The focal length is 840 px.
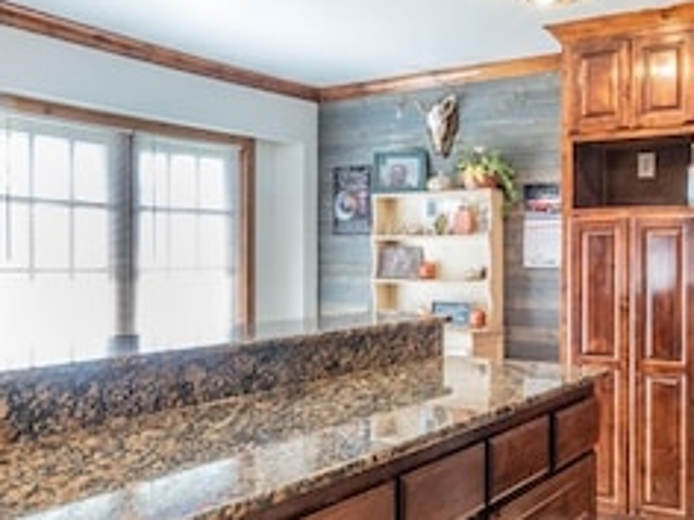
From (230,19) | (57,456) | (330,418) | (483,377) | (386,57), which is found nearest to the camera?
(57,456)

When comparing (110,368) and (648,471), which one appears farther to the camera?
(648,471)

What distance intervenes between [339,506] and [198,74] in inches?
139

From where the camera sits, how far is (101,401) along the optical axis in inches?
73.1

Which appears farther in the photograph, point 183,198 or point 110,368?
point 183,198

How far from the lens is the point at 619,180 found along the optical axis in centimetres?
426

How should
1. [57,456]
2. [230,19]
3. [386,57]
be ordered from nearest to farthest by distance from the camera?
[57,456]
[230,19]
[386,57]

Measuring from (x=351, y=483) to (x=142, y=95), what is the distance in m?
3.19

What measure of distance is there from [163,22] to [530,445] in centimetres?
262

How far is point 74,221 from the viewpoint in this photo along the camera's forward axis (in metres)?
4.16

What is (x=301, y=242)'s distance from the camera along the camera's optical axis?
213 inches

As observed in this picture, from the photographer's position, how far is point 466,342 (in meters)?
4.68

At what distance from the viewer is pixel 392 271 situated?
5065 mm

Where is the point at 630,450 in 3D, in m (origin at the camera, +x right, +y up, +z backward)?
(1.30, -0.88, -3.90)

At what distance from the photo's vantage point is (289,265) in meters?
5.43

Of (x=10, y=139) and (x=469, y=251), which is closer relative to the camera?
(x=10, y=139)

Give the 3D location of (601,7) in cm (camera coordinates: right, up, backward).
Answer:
(113, 113, -376)

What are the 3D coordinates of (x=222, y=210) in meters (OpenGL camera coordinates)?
(-0.77, 0.31, -5.09)

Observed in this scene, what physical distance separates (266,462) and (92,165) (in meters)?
3.05

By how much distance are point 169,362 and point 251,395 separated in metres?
0.32

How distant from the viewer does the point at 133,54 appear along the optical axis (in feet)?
13.9

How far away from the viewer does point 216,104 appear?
188 inches

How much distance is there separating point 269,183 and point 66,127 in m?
1.58
